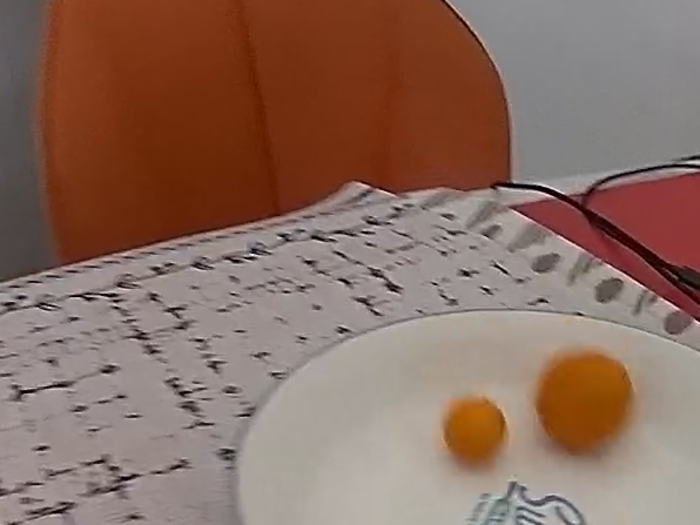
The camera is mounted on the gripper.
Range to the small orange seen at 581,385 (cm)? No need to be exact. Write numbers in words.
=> thirty-two centimetres
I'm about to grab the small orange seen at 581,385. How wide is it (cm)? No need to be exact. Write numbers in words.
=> four centimetres
